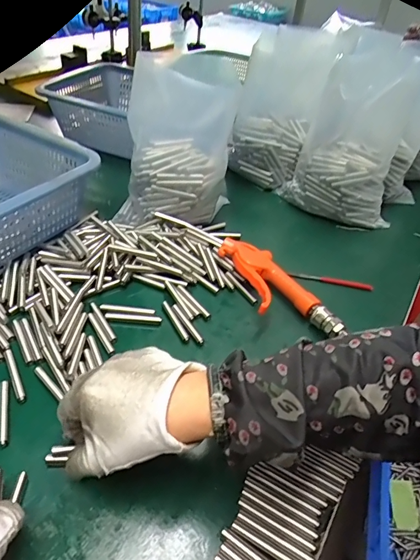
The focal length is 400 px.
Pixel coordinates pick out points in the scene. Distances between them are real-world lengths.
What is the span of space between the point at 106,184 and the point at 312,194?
415mm

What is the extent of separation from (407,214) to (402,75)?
215 mm

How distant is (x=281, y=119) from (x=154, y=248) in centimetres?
34.5

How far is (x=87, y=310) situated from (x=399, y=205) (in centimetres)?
53.7

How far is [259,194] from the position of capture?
68.1 centimetres

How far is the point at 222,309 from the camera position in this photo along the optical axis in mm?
453

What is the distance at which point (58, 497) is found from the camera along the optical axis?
28.9 centimetres

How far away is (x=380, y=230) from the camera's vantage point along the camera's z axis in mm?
621

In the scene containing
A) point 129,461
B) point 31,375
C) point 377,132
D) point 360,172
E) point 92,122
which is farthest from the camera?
point 92,122

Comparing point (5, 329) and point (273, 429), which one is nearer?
point (273, 429)

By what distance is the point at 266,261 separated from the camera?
19.21 inches

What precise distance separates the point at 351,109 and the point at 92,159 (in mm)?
425

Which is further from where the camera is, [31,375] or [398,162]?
[398,162]

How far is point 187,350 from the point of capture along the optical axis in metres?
0.41

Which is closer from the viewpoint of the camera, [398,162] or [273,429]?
[273,429]

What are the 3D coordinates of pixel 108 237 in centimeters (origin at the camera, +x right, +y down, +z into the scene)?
(-12.6, -5.2, 49.6)

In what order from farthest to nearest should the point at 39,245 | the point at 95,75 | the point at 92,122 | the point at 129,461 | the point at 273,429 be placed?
the point at 95,75 > the point at 92,122 > the point at 39,245 > the point at 129,461 > the point at 273,429

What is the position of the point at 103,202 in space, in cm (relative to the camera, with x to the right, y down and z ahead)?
(-22.0, -16.2, 82.8)

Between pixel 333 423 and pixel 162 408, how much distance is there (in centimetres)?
10.3

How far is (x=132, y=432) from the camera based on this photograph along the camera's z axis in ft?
0.82

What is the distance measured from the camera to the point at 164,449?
0.25 metres

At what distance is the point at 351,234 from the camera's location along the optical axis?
61.0 centimetres

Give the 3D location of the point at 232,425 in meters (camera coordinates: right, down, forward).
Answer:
(0.013, 0.082, 0.225)
